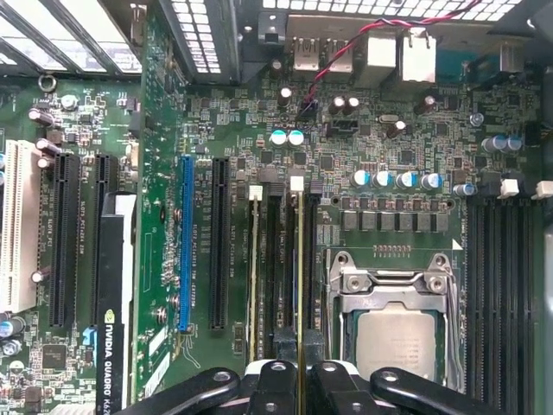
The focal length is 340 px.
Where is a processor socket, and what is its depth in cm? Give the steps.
Location: (393, 337)
Edges: (356, 341), (435, 341)
Size in pixels = 435 - 356 = 79 px
True size ≈ 4.3 cm
Depth = focal length · true size / size in pixels = 340 · 4.3 / 79 = 18.5 cm
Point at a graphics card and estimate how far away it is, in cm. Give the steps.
Location: (111, 285)
Edges: (97, 302), (130, 303)
Size in pixels = √((130 - 97)² + (303 - 302)²) = 33 px
True size ≈ 1.1 cm
Depth = focal length · true size / size in pixels = 340 · 1.1 / 33 = 11.3 cm
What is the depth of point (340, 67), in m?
0.18
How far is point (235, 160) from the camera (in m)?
0.19
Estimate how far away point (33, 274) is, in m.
0.17
